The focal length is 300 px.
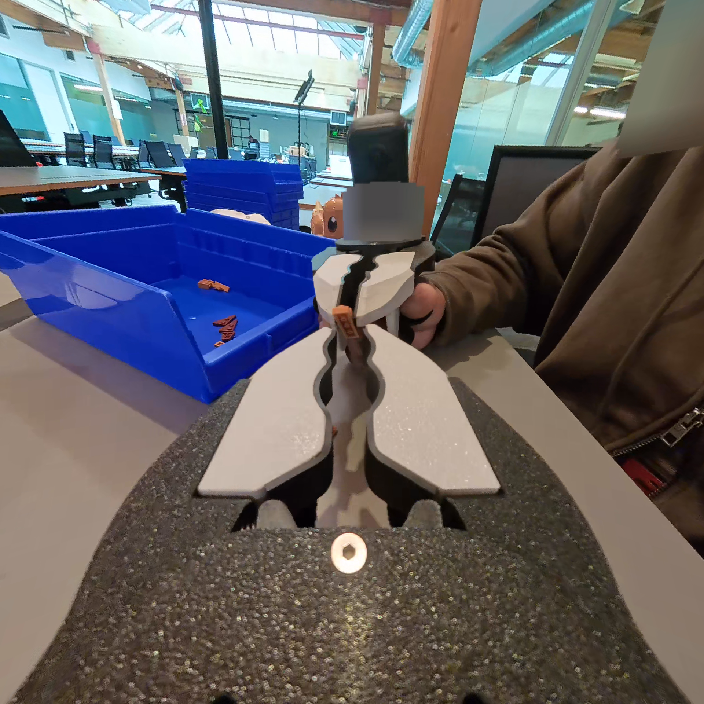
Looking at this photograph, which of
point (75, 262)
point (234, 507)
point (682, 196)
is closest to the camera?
point (234, 507)

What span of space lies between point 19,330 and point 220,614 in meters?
0.42

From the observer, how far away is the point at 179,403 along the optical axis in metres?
0.24

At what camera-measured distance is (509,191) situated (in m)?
0.82

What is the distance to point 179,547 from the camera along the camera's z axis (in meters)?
0.05

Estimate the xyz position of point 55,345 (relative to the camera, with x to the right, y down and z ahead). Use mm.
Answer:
(-292, -6, 291)

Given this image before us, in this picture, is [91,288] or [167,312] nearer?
[167,312]

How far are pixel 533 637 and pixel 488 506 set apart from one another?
2.1 cm

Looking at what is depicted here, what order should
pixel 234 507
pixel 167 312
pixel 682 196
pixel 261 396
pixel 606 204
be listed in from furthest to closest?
pixel 606 204 > pixel 682 196 > pixel 167 312 > pixel 261 396 > pixel 234 507

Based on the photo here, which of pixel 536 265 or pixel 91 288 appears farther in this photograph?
pixel 536 265

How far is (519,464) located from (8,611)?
21.7 centimetres

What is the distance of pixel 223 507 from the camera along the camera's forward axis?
0.06 meters

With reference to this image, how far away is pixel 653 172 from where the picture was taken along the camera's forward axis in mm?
262

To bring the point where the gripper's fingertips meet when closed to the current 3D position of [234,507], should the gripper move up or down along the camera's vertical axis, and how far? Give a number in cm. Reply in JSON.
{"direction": "down", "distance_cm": 4.1}

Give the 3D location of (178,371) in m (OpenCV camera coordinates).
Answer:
(-0.136, 0.015, 0.231)

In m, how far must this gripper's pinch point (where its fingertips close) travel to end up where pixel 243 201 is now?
0.91

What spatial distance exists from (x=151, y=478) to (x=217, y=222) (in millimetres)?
417

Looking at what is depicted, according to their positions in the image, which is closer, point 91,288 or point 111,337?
point 91,288

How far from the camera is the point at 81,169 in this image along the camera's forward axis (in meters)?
2.53

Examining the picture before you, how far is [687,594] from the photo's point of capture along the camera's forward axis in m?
0.16

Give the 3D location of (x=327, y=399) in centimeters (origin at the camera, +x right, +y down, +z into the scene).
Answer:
(-0.9, 1.7, 10.8)

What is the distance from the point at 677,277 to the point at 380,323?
243 millimetres

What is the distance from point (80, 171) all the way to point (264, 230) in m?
3.16

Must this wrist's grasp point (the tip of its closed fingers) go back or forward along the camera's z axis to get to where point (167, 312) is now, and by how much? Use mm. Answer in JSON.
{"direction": "forward", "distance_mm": 43}

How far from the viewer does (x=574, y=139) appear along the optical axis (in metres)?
3.06

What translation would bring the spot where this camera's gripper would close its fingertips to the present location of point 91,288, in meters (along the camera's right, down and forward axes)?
(-0.196, -0.039, 0.079)

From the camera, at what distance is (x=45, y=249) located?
0.22m
